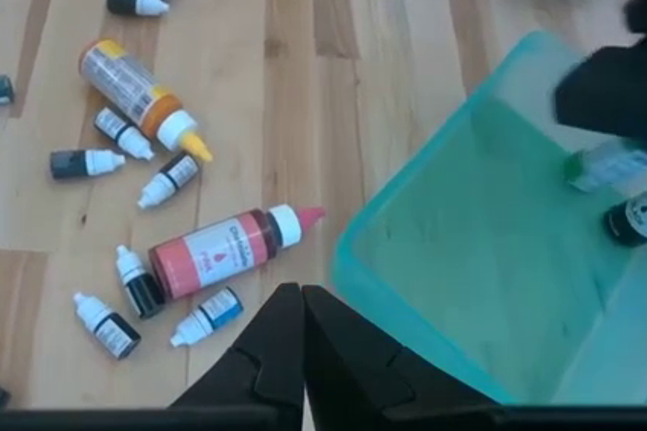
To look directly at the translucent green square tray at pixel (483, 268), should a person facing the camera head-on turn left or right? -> left
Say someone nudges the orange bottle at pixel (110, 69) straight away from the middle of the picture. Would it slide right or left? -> left
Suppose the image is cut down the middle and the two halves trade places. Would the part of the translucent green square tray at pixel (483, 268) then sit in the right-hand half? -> no
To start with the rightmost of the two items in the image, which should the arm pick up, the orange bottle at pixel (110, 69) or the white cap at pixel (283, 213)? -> the white cap
